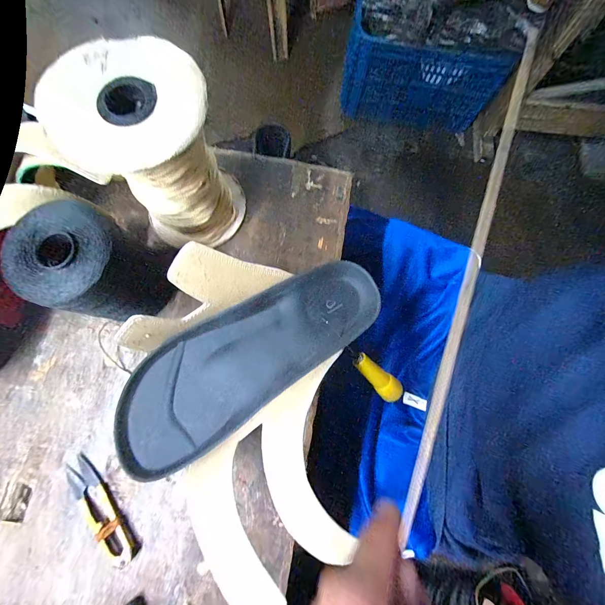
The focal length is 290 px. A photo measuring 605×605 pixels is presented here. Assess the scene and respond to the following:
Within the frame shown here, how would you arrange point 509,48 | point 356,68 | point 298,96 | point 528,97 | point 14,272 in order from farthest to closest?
point 298,96, point 356,68, point 509,48, point 528,97, point 14,272

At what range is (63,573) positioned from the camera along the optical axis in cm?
25.4

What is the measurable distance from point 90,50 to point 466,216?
52.08 inches

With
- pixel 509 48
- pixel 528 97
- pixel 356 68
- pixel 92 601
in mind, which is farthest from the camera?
pixel 356 68

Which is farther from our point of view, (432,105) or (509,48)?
(432,105)

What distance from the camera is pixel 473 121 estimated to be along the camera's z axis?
102.4cm

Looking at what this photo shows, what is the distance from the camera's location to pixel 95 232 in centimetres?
20.9

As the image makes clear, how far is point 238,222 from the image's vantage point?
0.32m

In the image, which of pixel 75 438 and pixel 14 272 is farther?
pixel 75 438

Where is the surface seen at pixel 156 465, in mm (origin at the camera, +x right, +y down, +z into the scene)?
(-127, 142, 252)

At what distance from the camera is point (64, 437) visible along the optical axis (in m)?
0.28

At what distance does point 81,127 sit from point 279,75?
4.076 ft

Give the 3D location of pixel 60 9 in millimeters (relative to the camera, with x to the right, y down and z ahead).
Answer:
(-1063, -1286, 1268)

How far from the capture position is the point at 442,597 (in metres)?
0.61

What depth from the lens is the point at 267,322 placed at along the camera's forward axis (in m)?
0.28

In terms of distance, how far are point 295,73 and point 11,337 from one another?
1.27m

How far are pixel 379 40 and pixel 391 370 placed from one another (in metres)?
1.02

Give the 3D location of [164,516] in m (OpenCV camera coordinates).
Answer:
(-0.126, 0.196, 0.264)

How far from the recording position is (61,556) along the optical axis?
0.25 meters

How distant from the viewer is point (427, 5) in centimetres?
78.7

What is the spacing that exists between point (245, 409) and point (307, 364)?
7.2 centimetres

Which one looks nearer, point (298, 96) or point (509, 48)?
point (509, 48)

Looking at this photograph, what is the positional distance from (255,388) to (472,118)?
4.022 ft
